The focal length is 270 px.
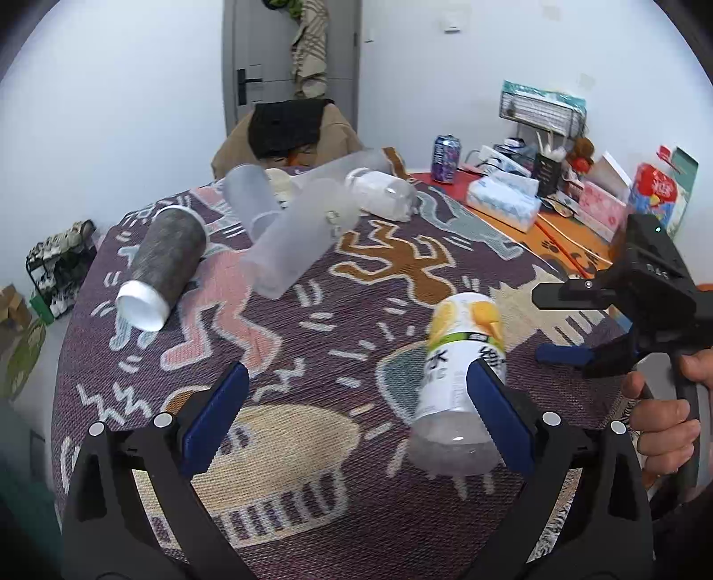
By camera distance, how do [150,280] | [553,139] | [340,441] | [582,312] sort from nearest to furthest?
[340,441] → [150,280] → [582,312] → [553,139]

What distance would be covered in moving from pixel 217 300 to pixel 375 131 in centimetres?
167.8

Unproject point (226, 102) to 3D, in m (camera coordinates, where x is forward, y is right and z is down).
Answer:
(1.226, -0.771, -1.086)

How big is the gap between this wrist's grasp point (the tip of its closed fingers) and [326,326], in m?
0.13

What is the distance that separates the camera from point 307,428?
18.2cm

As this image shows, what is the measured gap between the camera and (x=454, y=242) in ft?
1.27

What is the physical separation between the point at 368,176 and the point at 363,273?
180 mm

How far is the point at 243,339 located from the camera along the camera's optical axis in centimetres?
24.1

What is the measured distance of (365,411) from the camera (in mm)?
196

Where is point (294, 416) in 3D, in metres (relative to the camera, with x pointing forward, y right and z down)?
(0.189, -0.047, 0.099)

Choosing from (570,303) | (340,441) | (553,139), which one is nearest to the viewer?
(570,303)

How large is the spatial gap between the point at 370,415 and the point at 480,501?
0.11 meters

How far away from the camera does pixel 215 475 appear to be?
142mm

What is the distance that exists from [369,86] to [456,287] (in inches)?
68.16

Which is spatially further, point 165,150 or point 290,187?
point 165,150

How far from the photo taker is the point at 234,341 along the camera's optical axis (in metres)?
0.24

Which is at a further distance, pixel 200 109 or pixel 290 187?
pixel 200 109

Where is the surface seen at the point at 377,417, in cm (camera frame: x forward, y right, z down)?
(19.2, 1.6, 10.0)

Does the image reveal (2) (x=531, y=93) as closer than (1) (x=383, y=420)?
No

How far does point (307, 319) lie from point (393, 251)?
0.16 metres

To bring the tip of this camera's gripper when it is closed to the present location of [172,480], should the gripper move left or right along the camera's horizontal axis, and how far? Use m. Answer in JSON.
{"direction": "left", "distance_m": 0.044}

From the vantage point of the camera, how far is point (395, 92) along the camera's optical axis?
1.28m

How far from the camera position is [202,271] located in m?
0.32

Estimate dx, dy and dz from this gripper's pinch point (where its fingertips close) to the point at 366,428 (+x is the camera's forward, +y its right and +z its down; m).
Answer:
(0.055, 0.007, 0.071)

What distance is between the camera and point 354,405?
0.20 meters

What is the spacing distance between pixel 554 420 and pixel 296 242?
269 mm

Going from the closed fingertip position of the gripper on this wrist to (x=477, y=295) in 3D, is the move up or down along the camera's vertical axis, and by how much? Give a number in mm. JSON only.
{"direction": "up", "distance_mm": 27}
